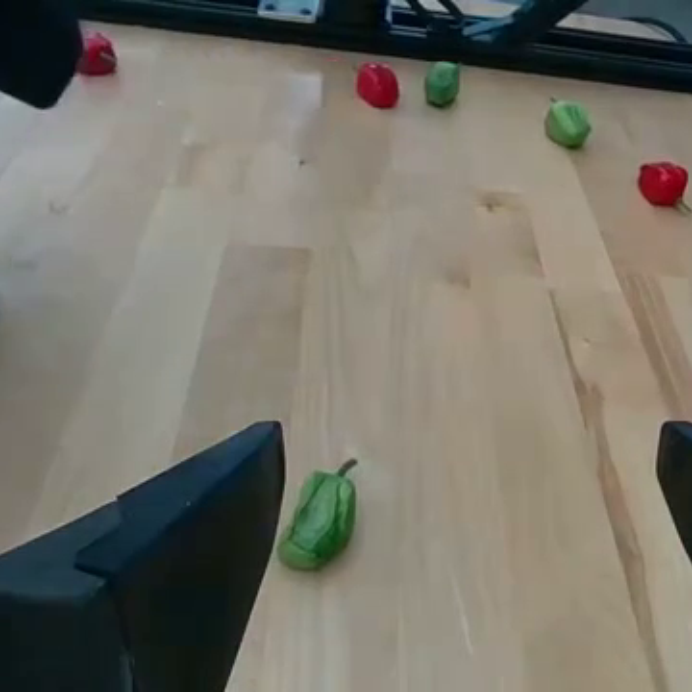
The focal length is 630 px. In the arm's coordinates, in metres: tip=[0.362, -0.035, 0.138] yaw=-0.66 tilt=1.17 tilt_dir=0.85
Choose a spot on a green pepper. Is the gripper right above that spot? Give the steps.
Green pepper: pixel (316, 537)
Spot straight below the gripper: below the picture
Error right in the picture ≈ -0.031 m
Error up in the picture ≈ 0.052 m
Picture right, in the arm's axes = (cos(yaw), sin(yaw)) = (cos(-0.66), sin(-0.66)) = (0.790, -0.613)
Picture up, in the arm's axes = (-sin(yaw), cos(yaw)) = (0.613, 0.790)
Move = error right × picture right + error up × picture up = -0.031 × (0.790, -0.613) + 0.052 × (0.613, 0.790) = (0.007, 0.060) m
New position = tip + move = (0.362, -0.035) + (0.007, 0.060) = (0.369, 0.025) m
Distance to move = √(0.007² + 0.060²) = 0.060 m
Lined up (within 0.02 m)? 0.060 ≥ 0.02, so no
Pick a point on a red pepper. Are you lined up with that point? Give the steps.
Red pepper: pixel (662, 175)
Spot straight below the gripper: below the picture
Error right in the picture ≈ 0.180 m
Error up in the picture ≈ 0.339 m
Picture right, in the arm's axes = (cos(yaw), sin(yaw)) = (cos(-0.66), sin(-0.66)) = (0.790, -0.613)
Picture up, in the arm's axes = (-sin(yaw), cos(yaw)) = (0.613, 0.790)
Move = error right × picture right + error up × picture up = 0.180 × (0.790, -0.613) + 0.339 × (0.613, 0.790) = (0.350, 0.157) m
New position = tip + move = (0.362, -0.035) + (0.350, 0.157) = (0.712, 0.122) m
Distance to move = √(0.350² + 0.157²) = 0.384 m
Lined up (within 0.02 m)? 0.384 ≥ 0.02, so no
